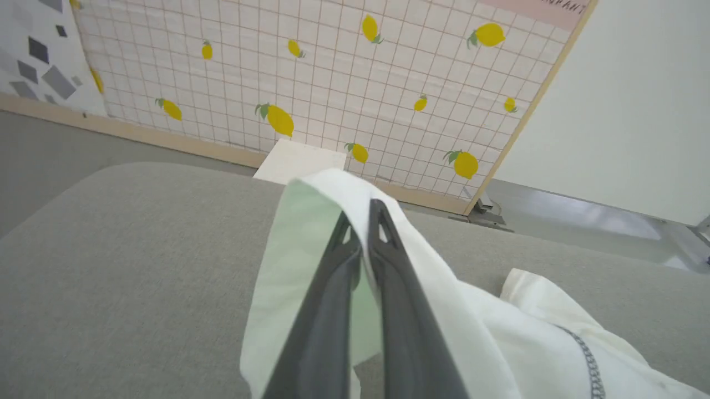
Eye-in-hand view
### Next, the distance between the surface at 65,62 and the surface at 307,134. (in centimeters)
75 centimetres

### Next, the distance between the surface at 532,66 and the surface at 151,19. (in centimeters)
98 centimetres

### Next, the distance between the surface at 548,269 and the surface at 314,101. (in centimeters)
67 centimetres

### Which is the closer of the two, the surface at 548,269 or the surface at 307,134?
the surface at 548,269

